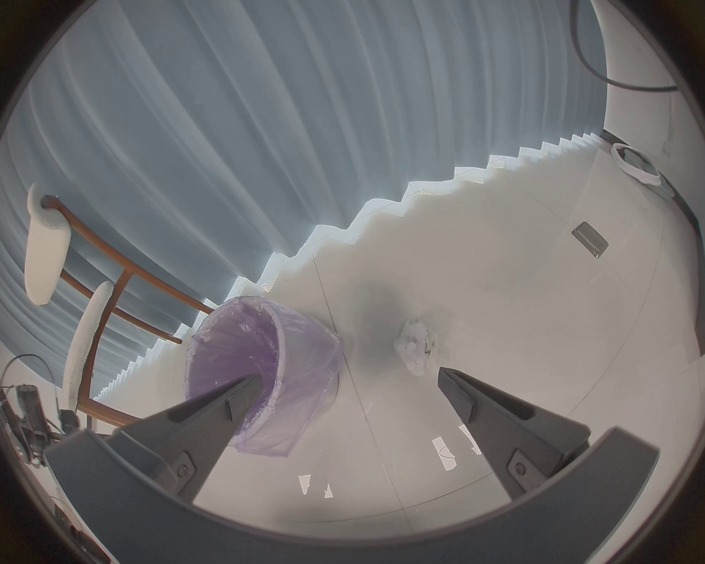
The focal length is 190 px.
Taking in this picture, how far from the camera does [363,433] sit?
0.319 meters

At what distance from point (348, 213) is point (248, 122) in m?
0.391

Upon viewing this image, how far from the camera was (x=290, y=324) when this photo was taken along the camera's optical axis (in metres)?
0.247

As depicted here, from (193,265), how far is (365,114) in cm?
71.1

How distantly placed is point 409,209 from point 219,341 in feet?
2.132

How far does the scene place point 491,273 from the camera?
40.9 cm

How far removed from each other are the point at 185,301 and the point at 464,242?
850 mm

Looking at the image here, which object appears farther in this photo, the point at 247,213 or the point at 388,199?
the point at 388,199

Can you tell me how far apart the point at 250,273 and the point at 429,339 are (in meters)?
0.585

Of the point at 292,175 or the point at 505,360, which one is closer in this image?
the point at 505,360

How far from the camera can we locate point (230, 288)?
2.227 ft

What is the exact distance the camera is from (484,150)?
54.5 centimetres

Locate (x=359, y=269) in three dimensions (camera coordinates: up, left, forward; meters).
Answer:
(0.037, -0.021, 0.552)

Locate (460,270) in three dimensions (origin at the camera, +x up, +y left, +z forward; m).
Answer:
(0.030, -0.273, 0.445)

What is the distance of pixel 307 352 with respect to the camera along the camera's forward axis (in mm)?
249

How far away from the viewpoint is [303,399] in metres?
0.248

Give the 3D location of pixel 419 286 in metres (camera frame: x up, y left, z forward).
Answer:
(-0.012, -0.166, 0.461)

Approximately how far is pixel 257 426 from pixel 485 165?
1.003 meters

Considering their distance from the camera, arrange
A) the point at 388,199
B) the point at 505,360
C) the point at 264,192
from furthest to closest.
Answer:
the point at 388,199 → the point at 264,192 → the point at 505,360

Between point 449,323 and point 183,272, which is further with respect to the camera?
point 183,272

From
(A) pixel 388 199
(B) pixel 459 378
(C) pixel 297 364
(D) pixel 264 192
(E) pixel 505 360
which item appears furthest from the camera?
(A) pixel 388 199

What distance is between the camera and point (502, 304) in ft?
1.184

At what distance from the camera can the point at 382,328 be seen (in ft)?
1.437
